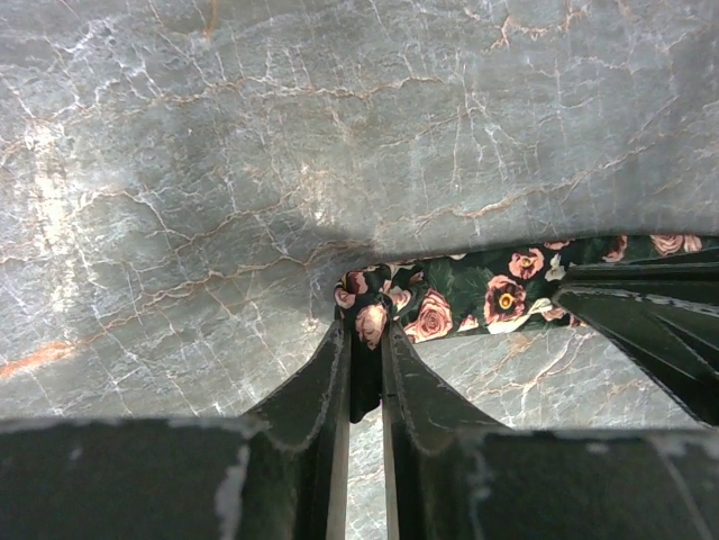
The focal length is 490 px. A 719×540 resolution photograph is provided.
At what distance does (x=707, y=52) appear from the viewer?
0.227 metres

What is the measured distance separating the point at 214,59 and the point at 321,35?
0.036m

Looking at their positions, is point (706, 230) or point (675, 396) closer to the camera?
point (675, 396)

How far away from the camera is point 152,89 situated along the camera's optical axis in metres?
0.146

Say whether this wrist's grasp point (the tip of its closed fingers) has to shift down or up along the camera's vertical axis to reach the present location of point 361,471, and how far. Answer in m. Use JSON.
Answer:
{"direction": "down", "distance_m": 0.071}

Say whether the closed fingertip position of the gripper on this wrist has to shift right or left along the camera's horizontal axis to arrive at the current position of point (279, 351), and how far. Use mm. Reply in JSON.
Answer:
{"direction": "left", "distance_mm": 33}

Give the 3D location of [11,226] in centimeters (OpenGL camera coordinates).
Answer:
(-10.0, 1.3, -14.2)

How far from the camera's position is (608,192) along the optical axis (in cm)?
22.7

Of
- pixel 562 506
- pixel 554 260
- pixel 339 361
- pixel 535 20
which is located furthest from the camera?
pixel 554 260

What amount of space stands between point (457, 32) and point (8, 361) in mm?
187

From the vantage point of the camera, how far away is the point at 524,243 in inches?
8.50

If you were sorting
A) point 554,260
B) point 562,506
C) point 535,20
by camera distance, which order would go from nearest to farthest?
point 562,506, point 535,20, point 554,260

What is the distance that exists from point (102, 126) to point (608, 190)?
0.692ft

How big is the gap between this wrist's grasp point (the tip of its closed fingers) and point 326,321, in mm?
43

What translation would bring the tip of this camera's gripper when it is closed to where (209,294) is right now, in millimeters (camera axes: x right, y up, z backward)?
(-54, 11, -20)

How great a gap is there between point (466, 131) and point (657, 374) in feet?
0.411

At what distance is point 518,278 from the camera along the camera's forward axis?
0.205m

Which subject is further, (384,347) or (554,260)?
(554,260)

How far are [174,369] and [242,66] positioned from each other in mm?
104

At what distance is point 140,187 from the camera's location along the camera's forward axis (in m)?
0.152

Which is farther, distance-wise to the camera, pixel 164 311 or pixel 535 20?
pixel 535 20

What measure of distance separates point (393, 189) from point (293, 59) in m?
0.058

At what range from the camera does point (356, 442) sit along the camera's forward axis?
0.211 metres

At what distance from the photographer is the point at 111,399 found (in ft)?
0.547

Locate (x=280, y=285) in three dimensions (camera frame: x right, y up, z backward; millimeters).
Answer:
(-29, -6, -178)

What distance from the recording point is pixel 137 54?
0.466 ft

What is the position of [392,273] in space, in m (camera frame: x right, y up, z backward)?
(0.012, -0.001, -0.180)
